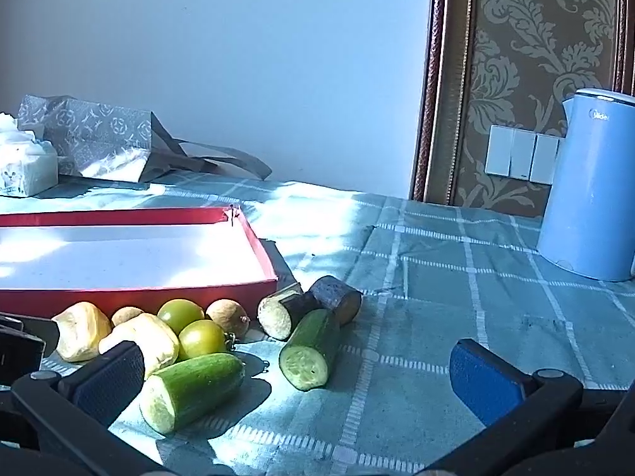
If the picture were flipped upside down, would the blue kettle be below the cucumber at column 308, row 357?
yes

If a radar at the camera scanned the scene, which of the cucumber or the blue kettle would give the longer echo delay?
the blue kettle

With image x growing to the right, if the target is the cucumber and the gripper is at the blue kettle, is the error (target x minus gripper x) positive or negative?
negative

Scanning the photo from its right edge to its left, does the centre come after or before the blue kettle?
after

